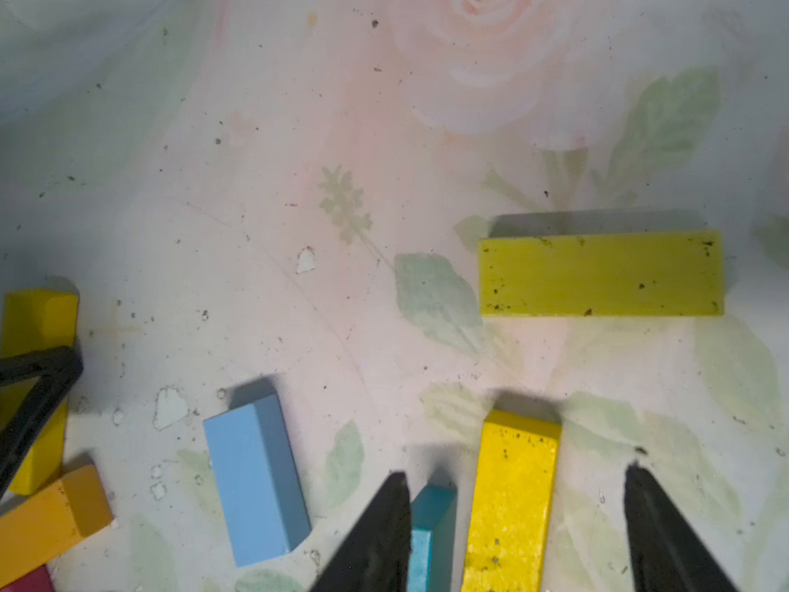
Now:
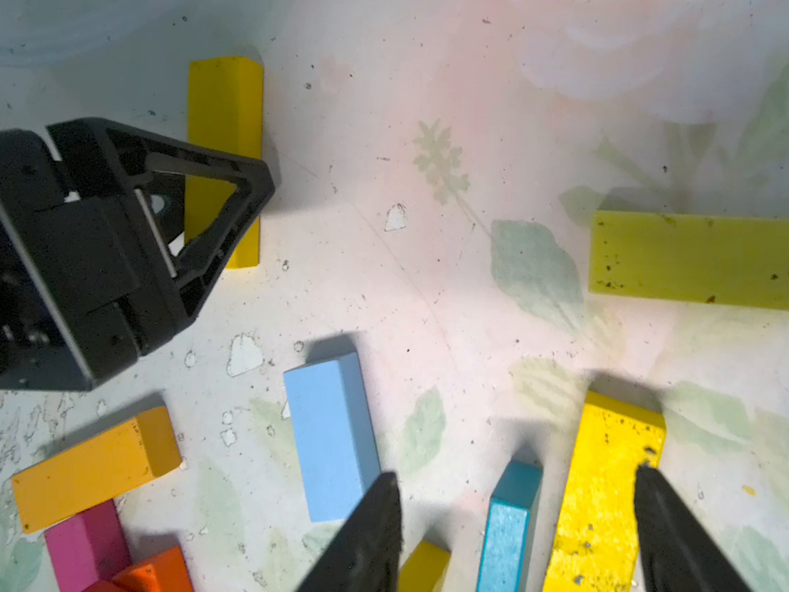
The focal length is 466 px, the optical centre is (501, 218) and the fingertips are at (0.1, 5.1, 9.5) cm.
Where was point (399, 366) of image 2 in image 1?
[317, 403]
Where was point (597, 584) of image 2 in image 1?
out of view
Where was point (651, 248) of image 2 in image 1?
[532, 269]
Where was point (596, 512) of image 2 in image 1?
[501, 526]
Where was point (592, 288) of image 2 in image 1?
[482, 311]
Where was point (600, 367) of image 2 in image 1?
[502, 385]
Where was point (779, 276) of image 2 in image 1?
[646, 285]
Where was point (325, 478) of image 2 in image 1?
[248, 522]
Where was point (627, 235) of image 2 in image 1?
[510, 259]
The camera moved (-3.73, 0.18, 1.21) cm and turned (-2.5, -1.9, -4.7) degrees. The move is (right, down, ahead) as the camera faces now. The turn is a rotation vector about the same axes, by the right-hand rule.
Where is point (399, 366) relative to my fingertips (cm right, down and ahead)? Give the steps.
In image 1: (317, 403)
Lens distortion: small
Corrected for the turn = (317, 403) rotated by (2.5, 1.9, 4.7) degrees = (324, 363)
Shift in x = 324 - 399 = -75 px
Pixels from centre = 324 - 501 = -177 px
Depth = (focal length · move right - pixels from centre · move ahead) / shift = (466 · (-3.73) - (-177) · 1.21) / (-75) = (-1738.18 - (-214.17)) / (-75) = -1524.01 / (-75) = 20.3 cm
Right of the camera ≈ -4.5 cm
Down from the camera ≈ 6.0 cm
From the fingertips = (right, down, depth) - fingertips = (-4.5, 6.0, 20.3) - (0.1, 5.1, 9.5) = (-4.6, 0.9, 10.8) cm
Between the fingers? no
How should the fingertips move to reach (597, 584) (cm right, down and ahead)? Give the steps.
In image 1: out of view, so can't triangulate
Depth by eye ≈ 16.9 cm
Right of the camera ≈ 3.5 cm
Down from the camera ≈ 12.4 cm
From the fingertips = (right, down, depth) - fingertips = (3.5, 12.4, 16.9) - (0.1, 5.1, 9.5) = (3.4, 7.3, 7.4) cm
Between the fingers? no
